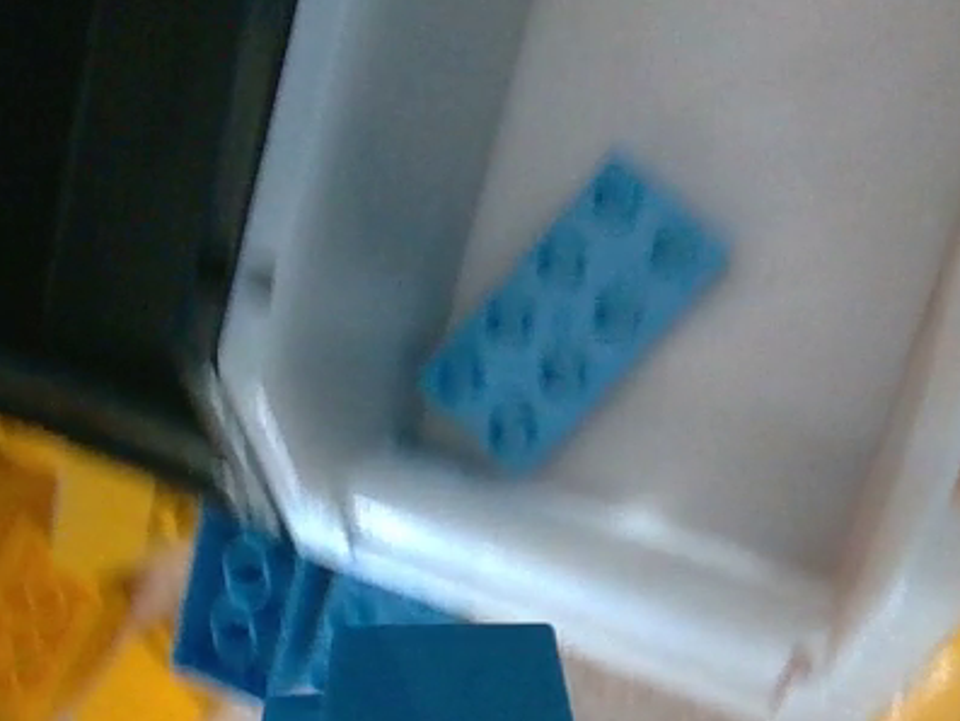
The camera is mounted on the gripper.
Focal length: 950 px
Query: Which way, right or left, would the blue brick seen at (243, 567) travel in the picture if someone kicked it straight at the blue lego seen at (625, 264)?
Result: right
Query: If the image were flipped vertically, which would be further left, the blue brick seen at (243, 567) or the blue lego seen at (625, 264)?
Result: the blue brick
